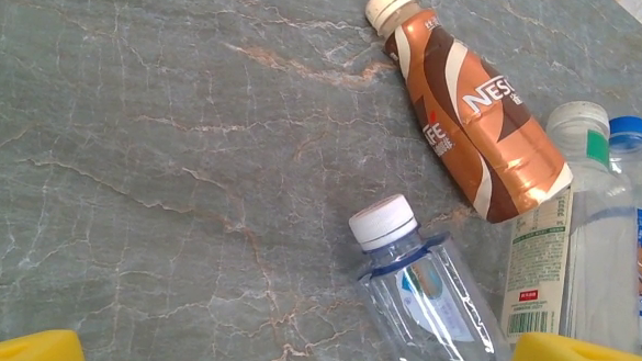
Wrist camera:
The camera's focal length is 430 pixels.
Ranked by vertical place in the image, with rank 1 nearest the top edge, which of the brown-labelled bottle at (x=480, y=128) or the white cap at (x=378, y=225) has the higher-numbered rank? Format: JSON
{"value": "the white cap"}
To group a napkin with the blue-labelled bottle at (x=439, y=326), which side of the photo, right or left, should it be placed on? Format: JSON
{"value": "right"}
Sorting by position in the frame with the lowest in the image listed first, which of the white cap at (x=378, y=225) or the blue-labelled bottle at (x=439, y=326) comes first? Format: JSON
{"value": "the blue-labelled bottle"}
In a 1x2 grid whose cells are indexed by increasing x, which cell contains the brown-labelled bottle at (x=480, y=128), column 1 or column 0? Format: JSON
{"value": "column 1"}
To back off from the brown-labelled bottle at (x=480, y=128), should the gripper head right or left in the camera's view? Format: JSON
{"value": "left"}
